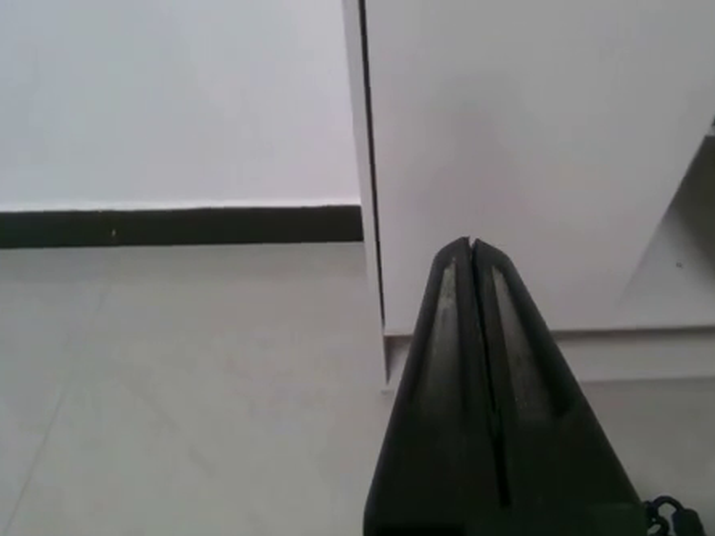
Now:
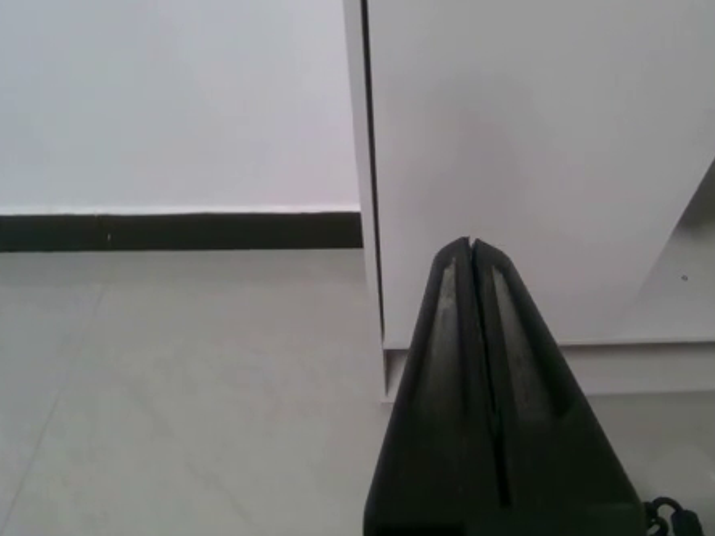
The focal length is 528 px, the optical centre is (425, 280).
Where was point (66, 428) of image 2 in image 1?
[72, 422]
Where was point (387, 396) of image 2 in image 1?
[388, 385]
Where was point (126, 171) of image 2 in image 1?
[128, 168]
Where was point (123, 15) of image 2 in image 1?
[125, 13]
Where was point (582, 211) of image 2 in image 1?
[576, 197]
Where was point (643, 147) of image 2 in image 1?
[634, 132]
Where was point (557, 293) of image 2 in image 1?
[554, 280]
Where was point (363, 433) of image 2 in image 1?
[364, 423]
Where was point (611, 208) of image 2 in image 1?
[604, 193]
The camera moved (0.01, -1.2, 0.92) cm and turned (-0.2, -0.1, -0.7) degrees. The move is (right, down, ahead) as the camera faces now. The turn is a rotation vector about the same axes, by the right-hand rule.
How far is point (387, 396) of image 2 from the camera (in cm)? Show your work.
Same point in image 1: (388, 385)
Lens distortion: small
Without the rotation = (388, 385) rotated by (0.2, 0.1, 0.7) degrees = (388, 383)
Disparity in y = 383 - 396 = -13 px
Pixels from centre = 383 - 280 = 103 px
Depth = (focal length * move down - pixels from centre * move ahead) / disparity = (528 * (-1.2) - 103 * 0.92) / (-13) = (-633.6 - 94.76) / (-13) = -728.36 / (-13) = 56.0 cm
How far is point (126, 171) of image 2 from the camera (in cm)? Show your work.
Same point in image 1: (128, 168)
Lens distortion: small
Without the rotation = (128, 168) rotated by (0.2, 0.1, 0.7) degrees = (130, 163)
Disparity in y = 163 - 171 = -8 px, too small to triangulate
Depth by eye ~ 60.8 cm
